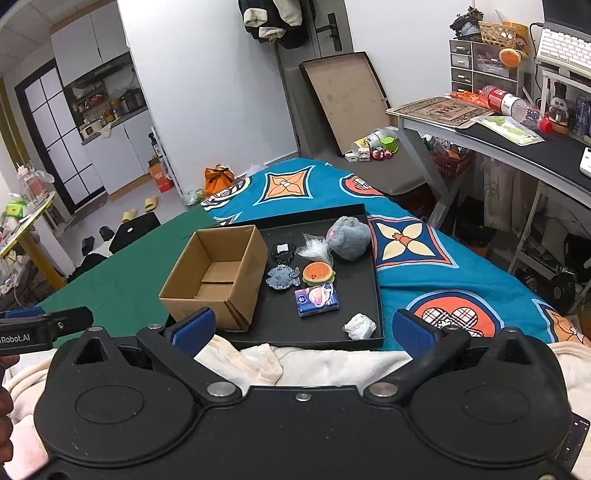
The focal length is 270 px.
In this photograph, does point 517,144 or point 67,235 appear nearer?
point 517,144

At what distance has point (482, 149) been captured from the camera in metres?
0.41

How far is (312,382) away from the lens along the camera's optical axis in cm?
36.8

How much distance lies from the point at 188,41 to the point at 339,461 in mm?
1893

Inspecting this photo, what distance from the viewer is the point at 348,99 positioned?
1019mm

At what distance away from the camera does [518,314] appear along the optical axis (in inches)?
14.18

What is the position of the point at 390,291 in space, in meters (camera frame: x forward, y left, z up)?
(0.488, -0.163, -0.090)

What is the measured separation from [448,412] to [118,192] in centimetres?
322.9

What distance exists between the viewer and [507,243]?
755 millimetres

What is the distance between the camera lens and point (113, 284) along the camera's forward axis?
0.69 m

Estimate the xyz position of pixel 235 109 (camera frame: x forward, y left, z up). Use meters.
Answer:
(1.650, 0.450, 0.892)

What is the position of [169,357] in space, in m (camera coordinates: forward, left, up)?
(0.067, 0.038, -0.033)

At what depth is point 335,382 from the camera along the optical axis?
1.176 feet

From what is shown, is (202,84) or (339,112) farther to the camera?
(202,84)

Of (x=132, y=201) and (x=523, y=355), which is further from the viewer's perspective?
(x=132, y=201)

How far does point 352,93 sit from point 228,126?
3.221ft

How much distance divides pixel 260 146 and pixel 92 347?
196.4 centimetres

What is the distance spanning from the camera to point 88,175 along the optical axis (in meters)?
2.51

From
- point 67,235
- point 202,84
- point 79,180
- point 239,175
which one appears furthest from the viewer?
point 79,180

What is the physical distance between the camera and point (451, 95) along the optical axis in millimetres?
617

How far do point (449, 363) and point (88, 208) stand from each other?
3.60 m

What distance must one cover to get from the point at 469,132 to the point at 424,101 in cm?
23.6

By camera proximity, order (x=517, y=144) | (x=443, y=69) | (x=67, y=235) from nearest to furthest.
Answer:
(x=517, y=144) → (x=443, y=69) → (x=67, y=235)
